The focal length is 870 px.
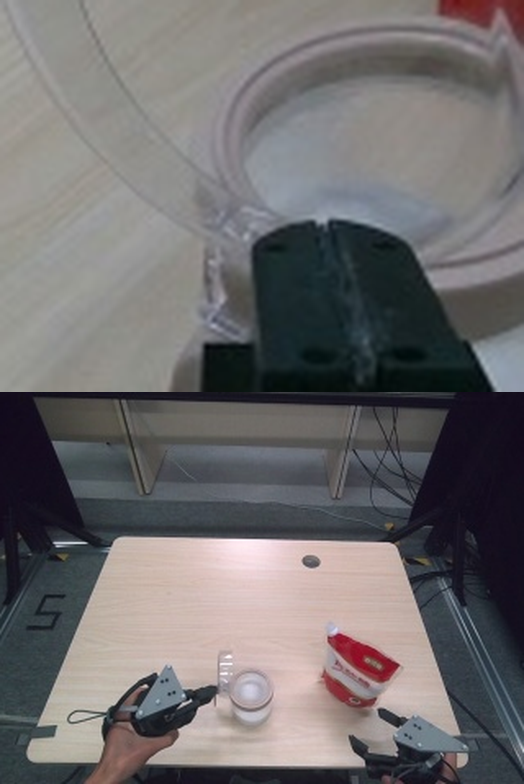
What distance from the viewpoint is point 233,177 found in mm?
165

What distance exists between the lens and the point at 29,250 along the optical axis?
0.916ft

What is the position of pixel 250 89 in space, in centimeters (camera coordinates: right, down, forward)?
(-0.3, -2.1, 17.9)

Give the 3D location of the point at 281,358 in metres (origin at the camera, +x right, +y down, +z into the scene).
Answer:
(0.002, 0.016, 0.082)

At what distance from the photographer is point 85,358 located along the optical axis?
247 mm

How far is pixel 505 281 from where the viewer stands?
0.142m

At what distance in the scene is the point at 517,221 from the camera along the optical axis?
14.9cm

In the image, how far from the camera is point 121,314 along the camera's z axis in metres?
0.258

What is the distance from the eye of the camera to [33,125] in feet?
1.066

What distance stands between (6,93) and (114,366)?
0.142 m

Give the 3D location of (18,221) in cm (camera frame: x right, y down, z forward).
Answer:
(-8.1, 0.9, 28.8)

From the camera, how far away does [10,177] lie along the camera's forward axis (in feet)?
1.000

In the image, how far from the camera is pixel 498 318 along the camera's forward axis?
14.7 cm

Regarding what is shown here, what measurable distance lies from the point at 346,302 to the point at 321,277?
0.034 feet
